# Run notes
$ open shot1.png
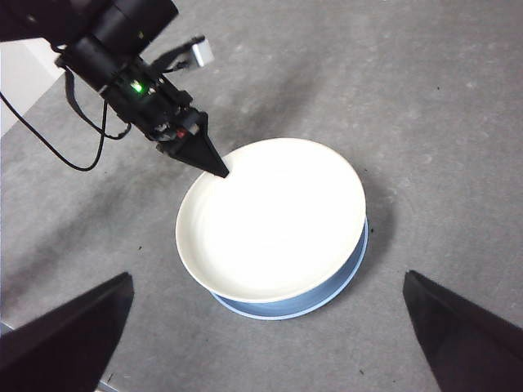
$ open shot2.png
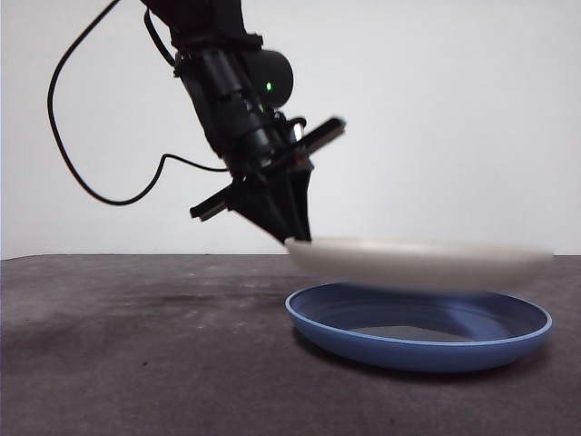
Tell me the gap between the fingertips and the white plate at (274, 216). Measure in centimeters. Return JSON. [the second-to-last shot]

{"estimate_cm": 29.1}

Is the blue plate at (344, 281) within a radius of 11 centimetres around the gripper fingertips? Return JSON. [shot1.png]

{"estimate": false}

